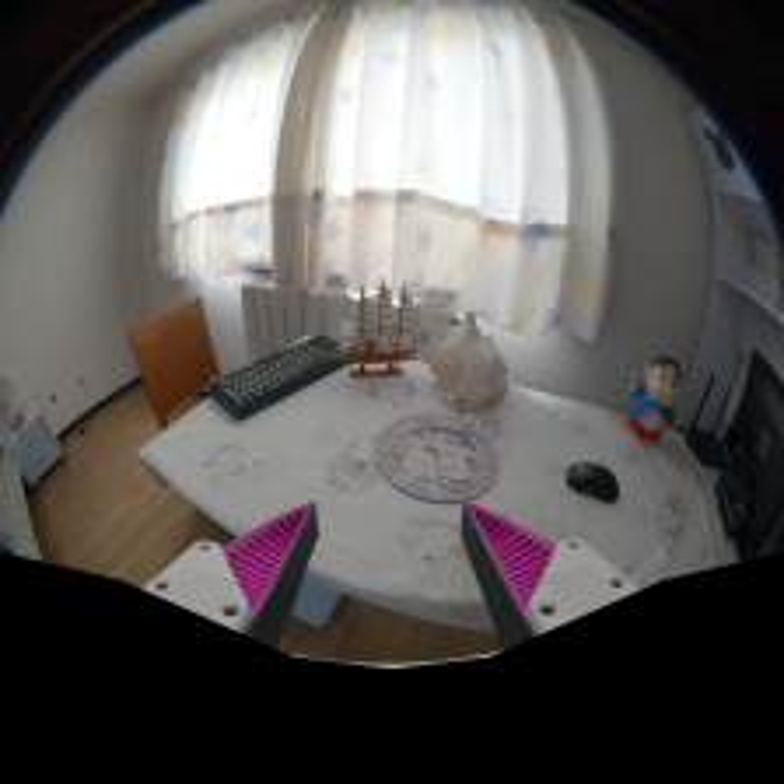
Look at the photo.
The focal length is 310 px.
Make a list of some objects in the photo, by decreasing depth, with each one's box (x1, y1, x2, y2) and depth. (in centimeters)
1. white radiator: [242, 284, 452, 360], 114.2 cm
2. brown wooden chair: [130, 298, 220, 427], 88.9 cm
3. wooden model ship: [340, 280, 427, 378], 72.6 cm
4. white conch shell: [430, 312, 508, 410], 63.2 cm
5. black keyboard: [210, 336, 346, 420], 59.7 cm
6. round purple placemat: [374, 413, 500, 504], 52.4 cm
7. black computer mouse: [567, 462, 620, 504], 44.4 cm

